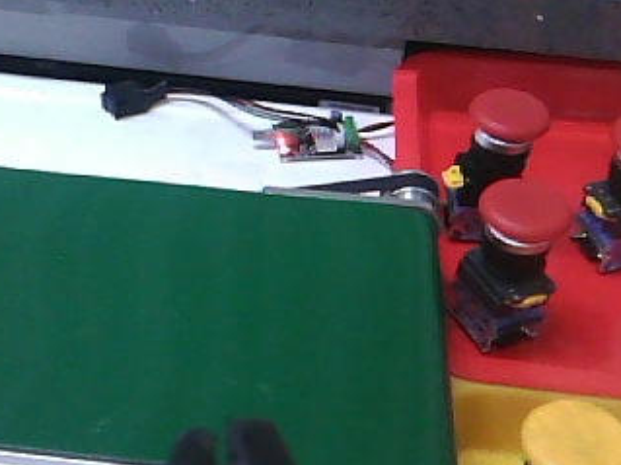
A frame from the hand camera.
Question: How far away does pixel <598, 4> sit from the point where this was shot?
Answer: Approximately 540 millimeters.

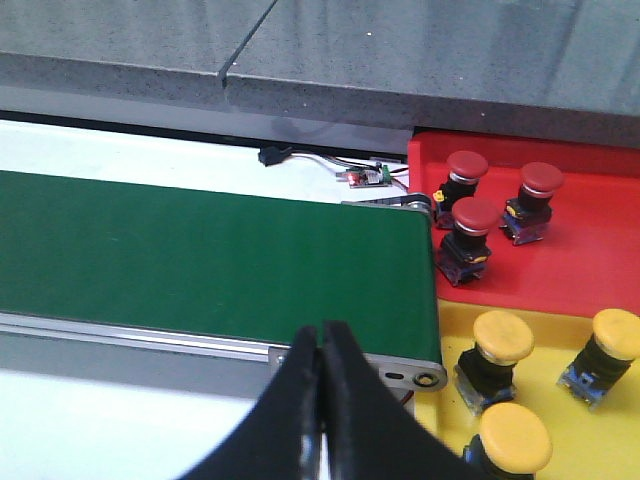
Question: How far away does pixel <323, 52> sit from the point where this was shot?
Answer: Approximately 601 millimeters.

